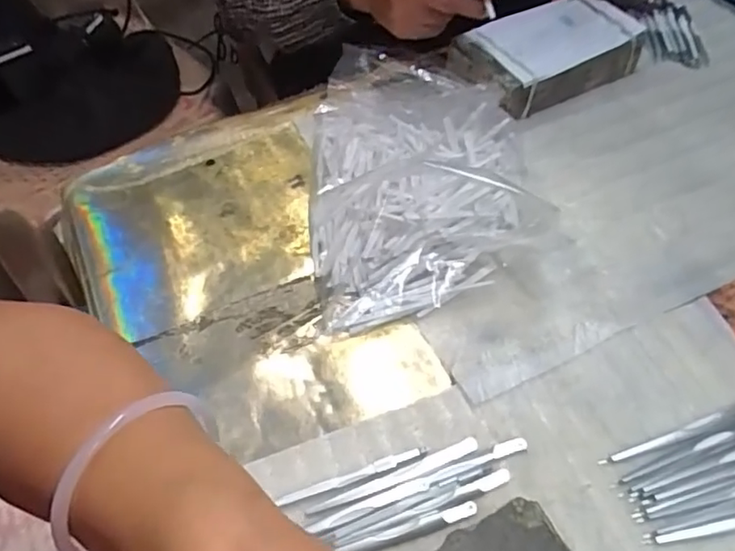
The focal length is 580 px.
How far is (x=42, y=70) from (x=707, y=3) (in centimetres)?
81.2

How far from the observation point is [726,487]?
0.316 m

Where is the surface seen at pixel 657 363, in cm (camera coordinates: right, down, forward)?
(18.3, 5.5, 36.8)

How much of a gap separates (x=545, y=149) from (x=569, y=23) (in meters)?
0.147

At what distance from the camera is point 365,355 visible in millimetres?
386

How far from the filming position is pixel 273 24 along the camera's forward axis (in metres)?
0.600

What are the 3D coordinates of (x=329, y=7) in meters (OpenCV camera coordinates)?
(-0.035, -0.246, 0.534)

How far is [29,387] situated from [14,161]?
679 millimetres

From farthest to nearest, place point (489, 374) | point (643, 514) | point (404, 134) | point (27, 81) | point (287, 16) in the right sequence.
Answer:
1. point (27, 81)
2. point (287, 16)
3. point (404, 134)
4. point (489, 374)
5. point (643, 514)

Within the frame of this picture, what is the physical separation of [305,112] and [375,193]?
0.525 ft

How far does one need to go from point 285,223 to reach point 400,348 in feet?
0.480

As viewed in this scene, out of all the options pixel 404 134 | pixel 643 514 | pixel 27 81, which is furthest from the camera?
pixel 27 81

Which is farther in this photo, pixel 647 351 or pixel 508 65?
pixel 508 65

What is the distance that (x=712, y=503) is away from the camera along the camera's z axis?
0.313 meters

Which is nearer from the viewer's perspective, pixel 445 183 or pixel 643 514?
pixel 643 514

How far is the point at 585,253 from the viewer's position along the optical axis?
425mm

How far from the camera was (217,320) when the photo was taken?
1.335 ft

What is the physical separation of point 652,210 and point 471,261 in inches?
6.12

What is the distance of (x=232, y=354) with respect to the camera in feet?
1.281

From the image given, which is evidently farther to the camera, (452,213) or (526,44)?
(526,44)

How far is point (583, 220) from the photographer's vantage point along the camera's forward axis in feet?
1.455

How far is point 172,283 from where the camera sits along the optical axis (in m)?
0.422

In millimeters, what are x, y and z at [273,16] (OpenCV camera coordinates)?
(-95, -262, 590)
